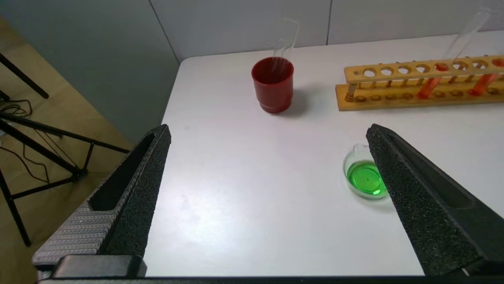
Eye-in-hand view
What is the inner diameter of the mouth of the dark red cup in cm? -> 7 cm.
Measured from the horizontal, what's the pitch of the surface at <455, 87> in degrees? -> 6°.
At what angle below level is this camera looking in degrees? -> 55°.
